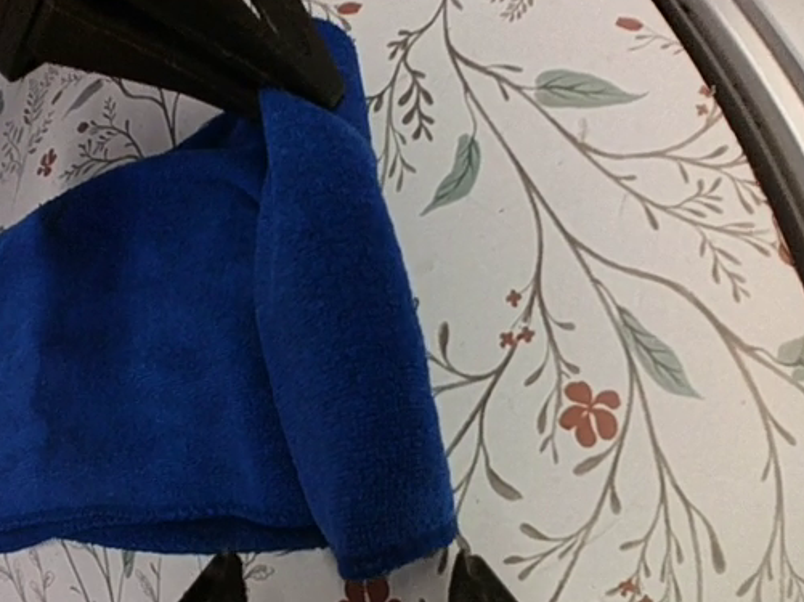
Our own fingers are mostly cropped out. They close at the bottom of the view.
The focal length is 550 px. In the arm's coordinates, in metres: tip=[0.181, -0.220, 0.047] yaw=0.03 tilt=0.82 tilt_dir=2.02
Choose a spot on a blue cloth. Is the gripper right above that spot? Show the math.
Blue cloth: at (180, 366)
Going straight down, the gripper lands at: (379, 564)
Error right in the picture: about -0.071 m
Error up in the picture: about 0.050 m
Picture right, in the arm's axes = (cos(yaw), sin(yaw)) = (cos(0.03), sin(0.03)) = (1.000, 0.030)
Picture up, in the arm's axes = (-sin(yaw), cos(yaw)) = (-0.030, 1.000)
Move = error right * picture right + error up * picture up = -0.071 * (1.000, 0.030) + 0.050 * (-0.030, 1.000) = (-0.072, 0.048) m
New position = tip + move = (0.181, -0.220) + (-0.072, 0.048) = (0.109, -0.172) m
Length of the move = sqrt((-0.072)^2 + 0.048^2) = 0.087 m
Lined up (within 0.02 m)? 0.087 >= 0.02, so no
